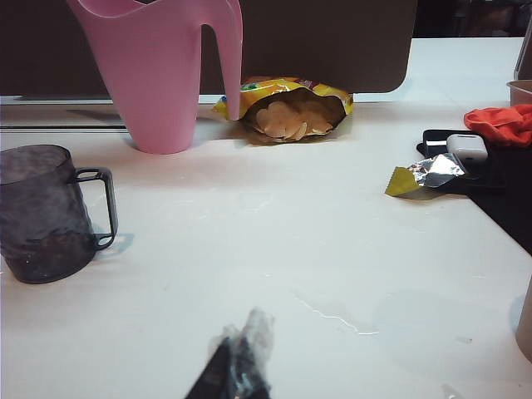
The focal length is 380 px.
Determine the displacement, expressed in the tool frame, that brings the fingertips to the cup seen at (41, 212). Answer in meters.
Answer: 0.173 m left, then 0.082 m down, then 0.181 m forward.
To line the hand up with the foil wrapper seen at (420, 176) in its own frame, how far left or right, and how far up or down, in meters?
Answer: 0.166 m right, then 0.115 m down.
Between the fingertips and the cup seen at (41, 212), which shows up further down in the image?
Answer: The fingertips.
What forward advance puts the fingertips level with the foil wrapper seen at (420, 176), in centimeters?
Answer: 30.7 cm.
